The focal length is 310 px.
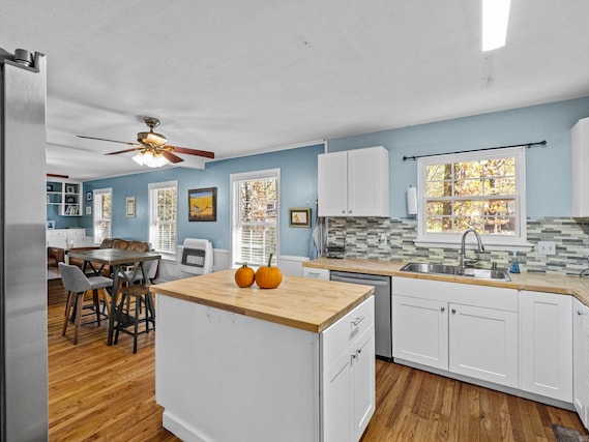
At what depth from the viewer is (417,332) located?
288cm

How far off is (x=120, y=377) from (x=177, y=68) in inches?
102

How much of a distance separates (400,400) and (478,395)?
65 cm

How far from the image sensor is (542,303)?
7.87 feet

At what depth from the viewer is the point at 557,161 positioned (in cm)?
286

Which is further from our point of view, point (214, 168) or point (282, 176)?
point (214, 168)

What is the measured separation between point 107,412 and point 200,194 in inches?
150

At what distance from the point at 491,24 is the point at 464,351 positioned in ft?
7.81

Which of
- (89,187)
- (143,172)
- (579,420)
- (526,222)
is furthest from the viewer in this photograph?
(89,187)

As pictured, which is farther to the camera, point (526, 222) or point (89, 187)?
point (89, 187)

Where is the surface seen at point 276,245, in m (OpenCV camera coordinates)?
(-0.27, 0.36, 4.54)

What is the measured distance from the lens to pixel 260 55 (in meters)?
1.99

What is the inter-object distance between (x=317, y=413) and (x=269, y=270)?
2.72ft

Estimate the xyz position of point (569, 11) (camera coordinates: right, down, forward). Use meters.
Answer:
(1.40, -1.07, 1.65)

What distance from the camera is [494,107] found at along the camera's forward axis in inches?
117

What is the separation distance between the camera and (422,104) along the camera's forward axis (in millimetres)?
2892

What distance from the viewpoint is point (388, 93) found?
8.69ft

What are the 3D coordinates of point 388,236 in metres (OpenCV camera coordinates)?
(1.08, 0.18, 3.63)

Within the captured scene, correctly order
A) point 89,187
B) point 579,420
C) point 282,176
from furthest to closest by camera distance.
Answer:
point 89,187 → point 282,176 → point 579,420

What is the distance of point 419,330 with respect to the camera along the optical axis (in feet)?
9.42

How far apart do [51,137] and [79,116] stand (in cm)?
109

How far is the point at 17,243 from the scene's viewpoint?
1.73ft
